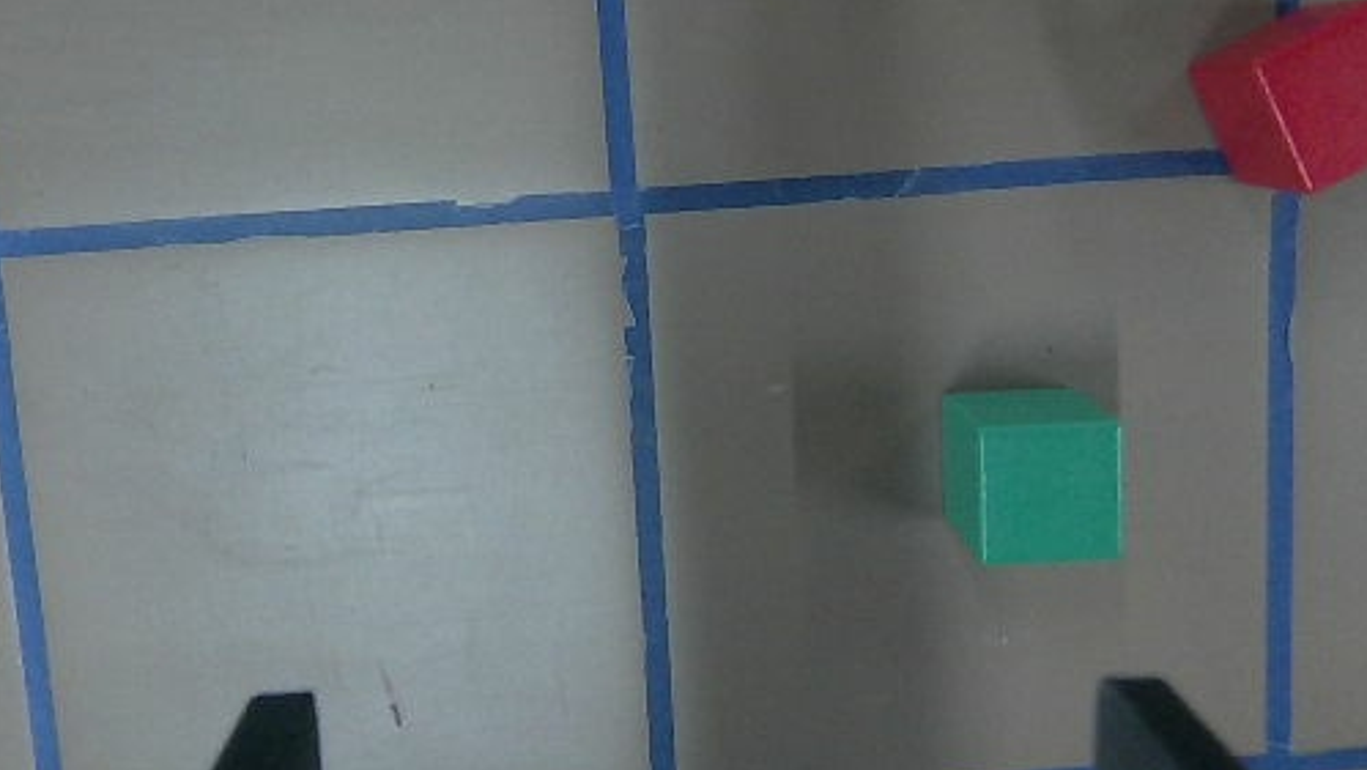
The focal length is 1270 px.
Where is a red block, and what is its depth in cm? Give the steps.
Pixel: (1313, 100)
Edge pixels: (1278, 20), (1355, 174)
Size in the image = √((1355 - 1278)² + (174 - 20)²) = 172 px
Physical size ≈ 5.9 cm
Depth = focal length × physical size / size in the image = 1270 × 5.9 / 172 = 43.6 cm
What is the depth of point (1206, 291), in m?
0.472
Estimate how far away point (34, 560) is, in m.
0.487
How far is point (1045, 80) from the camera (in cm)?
46.2
